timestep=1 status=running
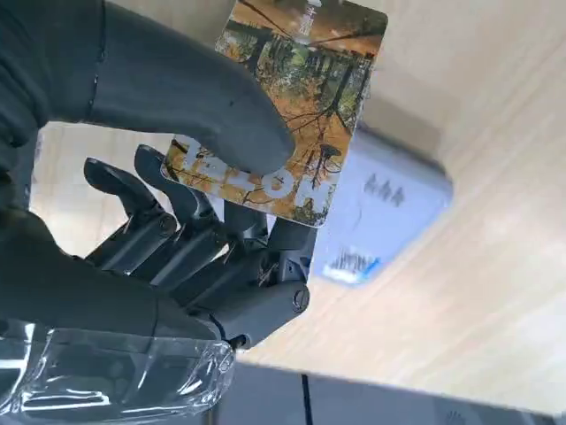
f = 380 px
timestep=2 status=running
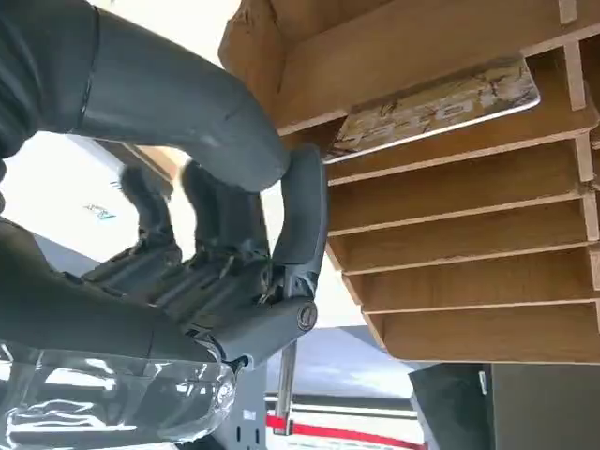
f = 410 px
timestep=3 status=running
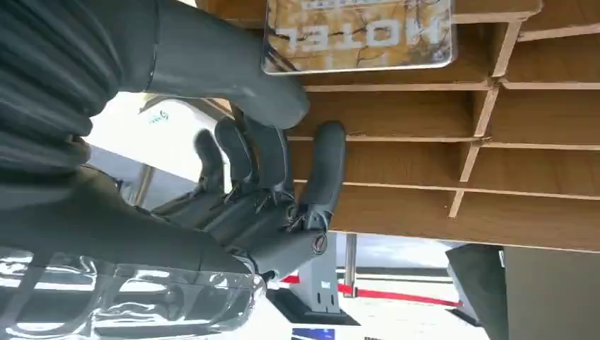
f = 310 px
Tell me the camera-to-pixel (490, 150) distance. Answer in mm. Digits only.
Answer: 142
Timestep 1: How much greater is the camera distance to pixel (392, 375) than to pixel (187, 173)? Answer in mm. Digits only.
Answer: 252
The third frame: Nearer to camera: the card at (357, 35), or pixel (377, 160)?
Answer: card at (357, 35)
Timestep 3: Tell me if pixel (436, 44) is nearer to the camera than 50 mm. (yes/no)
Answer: No
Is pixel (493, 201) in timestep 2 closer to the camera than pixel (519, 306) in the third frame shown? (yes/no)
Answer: Yes
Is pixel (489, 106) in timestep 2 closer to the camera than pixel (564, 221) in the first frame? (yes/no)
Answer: Yes
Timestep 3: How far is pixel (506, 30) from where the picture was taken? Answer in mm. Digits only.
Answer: 91
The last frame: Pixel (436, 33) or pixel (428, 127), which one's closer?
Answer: pixel (436, 33)
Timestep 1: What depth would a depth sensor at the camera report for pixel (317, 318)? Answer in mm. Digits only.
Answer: 298
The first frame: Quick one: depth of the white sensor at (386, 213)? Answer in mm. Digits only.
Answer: 192
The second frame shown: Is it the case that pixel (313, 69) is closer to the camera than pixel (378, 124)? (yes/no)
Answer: No
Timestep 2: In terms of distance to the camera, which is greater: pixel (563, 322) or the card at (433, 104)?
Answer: pixel (563, 322)
